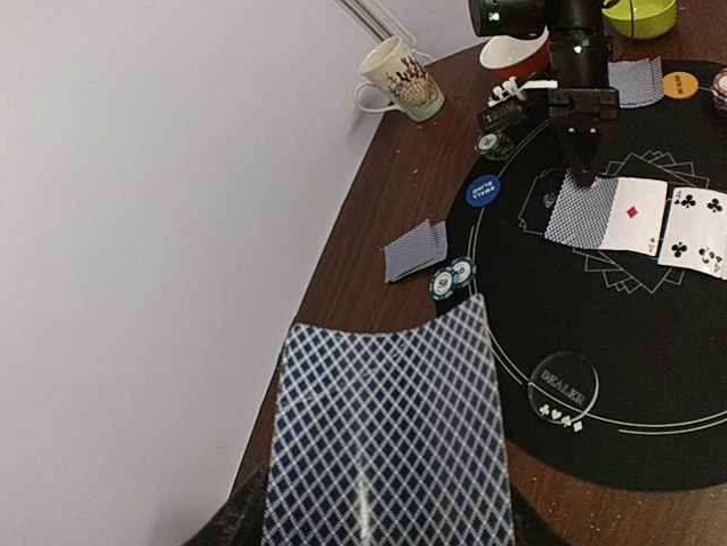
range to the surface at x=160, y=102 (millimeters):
491
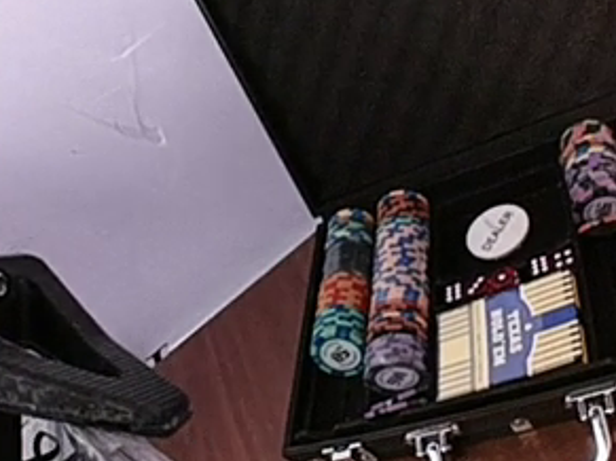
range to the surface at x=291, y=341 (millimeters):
550
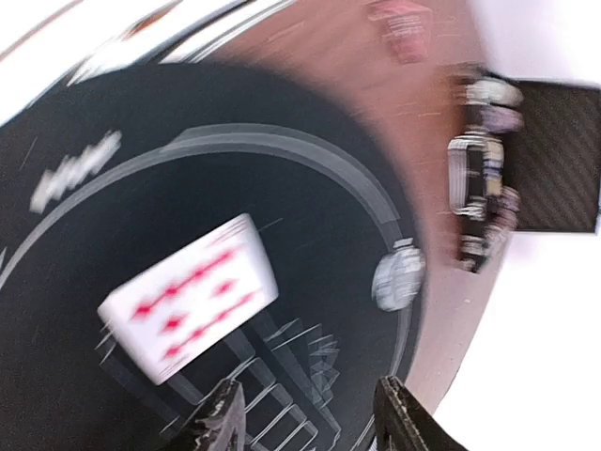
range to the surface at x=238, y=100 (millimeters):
170
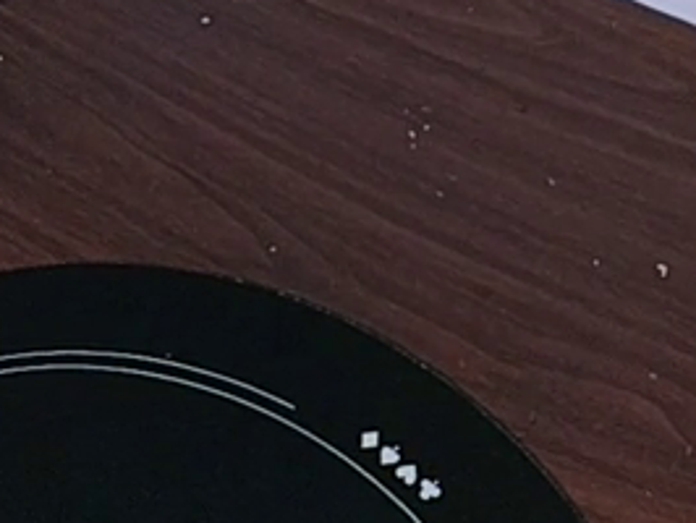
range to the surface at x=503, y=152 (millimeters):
433
